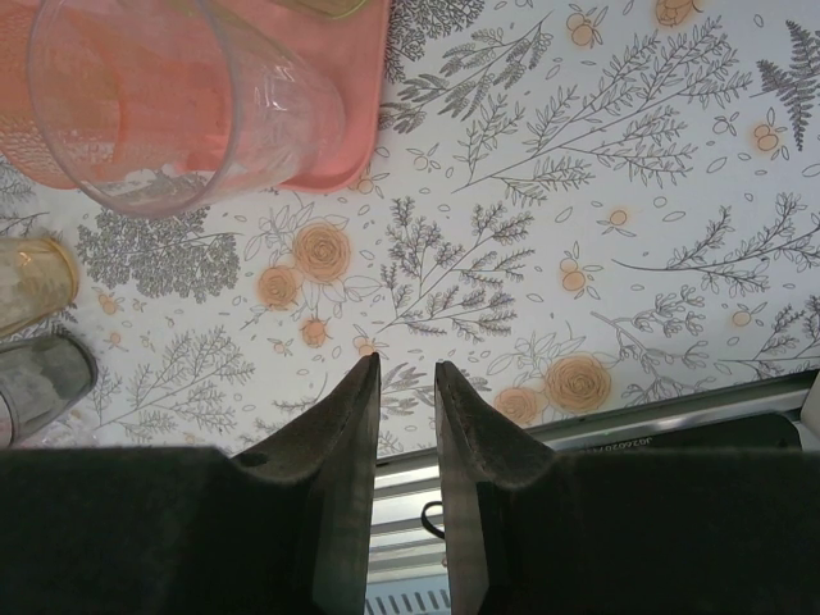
Query: What's the left-right separation from the fingertips to the salmon-pink rectangular tray at <342, 48>, in m? Roughly is fine.
Result: Something like 0.04 m left.
Query: If the hand keeps moving straight where it points, how far until the fingertips are level with the salmon-pink rectangular tray at <342, 48>, in m? Roughly is fine.
Result: About 0.21 m.
